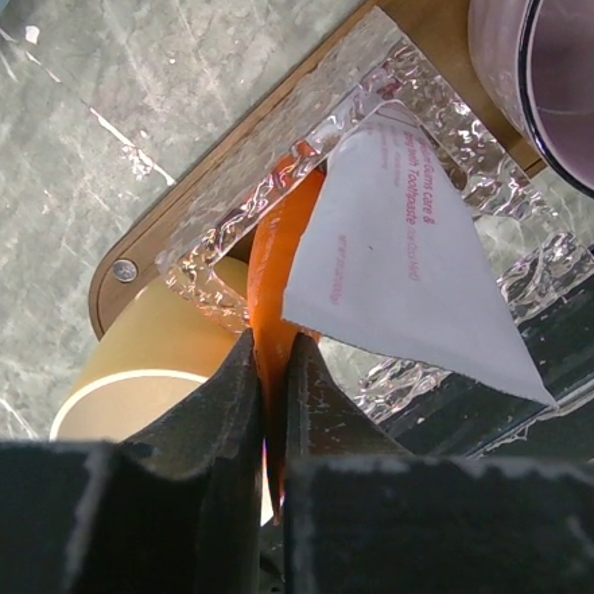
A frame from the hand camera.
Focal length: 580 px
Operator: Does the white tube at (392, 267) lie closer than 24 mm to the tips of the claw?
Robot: No
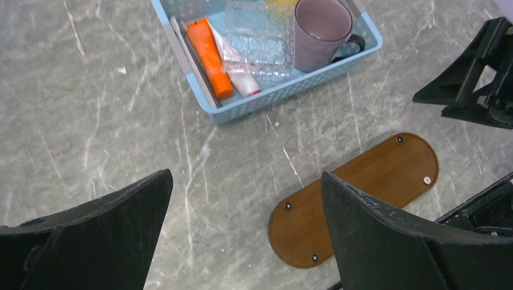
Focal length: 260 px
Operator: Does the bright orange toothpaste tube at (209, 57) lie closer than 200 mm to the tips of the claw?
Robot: No
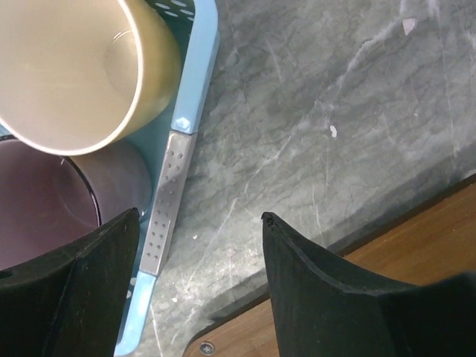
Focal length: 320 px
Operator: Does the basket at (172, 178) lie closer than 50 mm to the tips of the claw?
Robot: Yes
